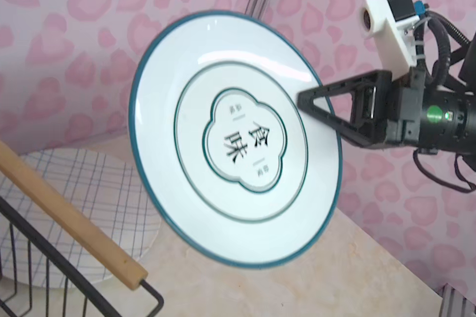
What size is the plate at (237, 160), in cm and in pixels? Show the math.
Actual size ≈ 19.4 cm
Edges: (191, 15), (276, 264)
Size in the image = √((276 − 191)² + (264 − 15)²) = 263 px
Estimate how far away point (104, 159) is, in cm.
59.7
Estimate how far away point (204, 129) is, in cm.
26.0
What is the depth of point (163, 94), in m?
0.240
